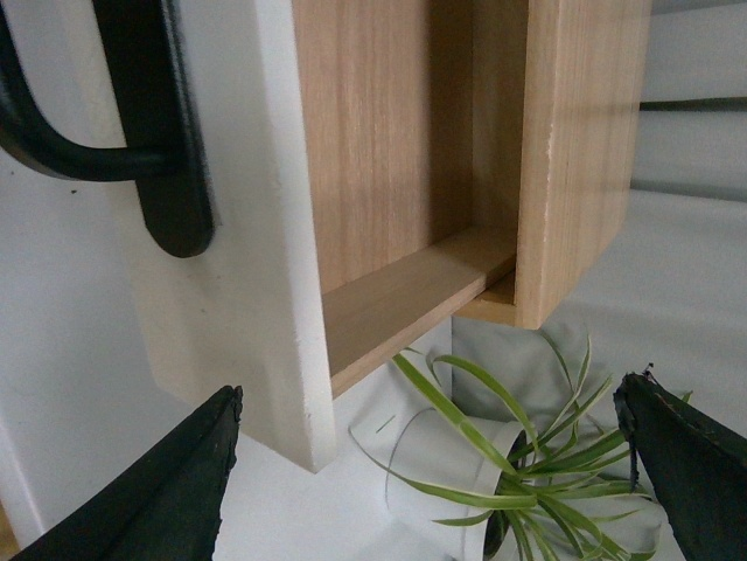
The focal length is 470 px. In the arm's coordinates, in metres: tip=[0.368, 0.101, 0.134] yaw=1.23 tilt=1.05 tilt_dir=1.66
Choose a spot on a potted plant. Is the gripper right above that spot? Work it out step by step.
Potted plant: at (514, 469)
Spot straight below the gripper: (240, 348)
Offset right in the picture ≈ 0.360 m
Offset up in the picture ≈ -0.217 m
Picture right, in the arm's axes = (cos(yaw), sin(yaw)) = (cos(1.23), sin(1.23)) = (0.334, 0.942)
Picture up, in the arm's axes = (-sin(yaw), cos(yaw)) = (-0.942, 0.334)
Move = offset right × picture right + offset up × picture up = 0.360 × (0.334, 0.942) + (-0.217) × (-0.942, 0.334) = (0.325, 0.267) m
Target = tip + move = (0.368, 0.101) + (0.325, 0.267) = (0.693, 0.368) m
Length of the move = √(0.325² + 0.267²) = 0.421 m
Lined up (within 0.02 m)? 0.421 ≥ 0.02, so no
